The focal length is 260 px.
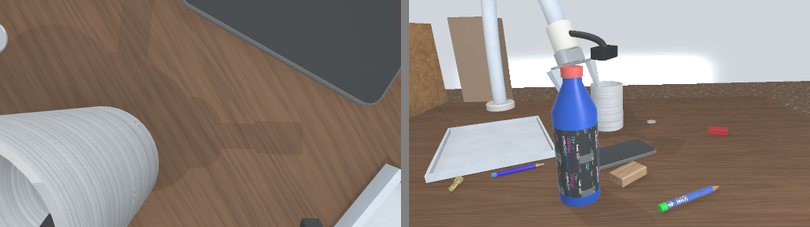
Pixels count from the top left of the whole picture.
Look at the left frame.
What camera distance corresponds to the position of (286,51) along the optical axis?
16.9cm

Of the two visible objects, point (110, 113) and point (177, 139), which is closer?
point (110, 113)

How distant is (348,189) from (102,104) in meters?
0.184

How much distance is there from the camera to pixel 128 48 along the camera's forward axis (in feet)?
0.604

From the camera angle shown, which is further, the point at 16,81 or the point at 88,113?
the point at 16,81

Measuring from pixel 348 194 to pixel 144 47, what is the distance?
6.95 inches

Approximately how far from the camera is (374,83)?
0.167 meters

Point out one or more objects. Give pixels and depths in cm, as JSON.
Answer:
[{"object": "mug", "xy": [74, 167], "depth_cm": 9.1}, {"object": "phone", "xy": [320, 39], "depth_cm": 16.7}]

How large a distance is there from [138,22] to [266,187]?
0.485 ft

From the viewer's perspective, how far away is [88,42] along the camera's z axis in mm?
186

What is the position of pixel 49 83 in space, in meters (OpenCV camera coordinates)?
(-0.110, -0.022, 0.190)

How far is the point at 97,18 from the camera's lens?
184 mm

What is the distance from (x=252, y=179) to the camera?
0.185 meters

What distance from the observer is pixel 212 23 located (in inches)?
6.98

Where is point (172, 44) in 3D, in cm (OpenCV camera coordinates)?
(-2.0, -4.8, 18.2)

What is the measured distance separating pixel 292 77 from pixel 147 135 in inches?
4.24

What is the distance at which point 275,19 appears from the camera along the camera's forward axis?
0.552ft

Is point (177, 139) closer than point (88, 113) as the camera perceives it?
No
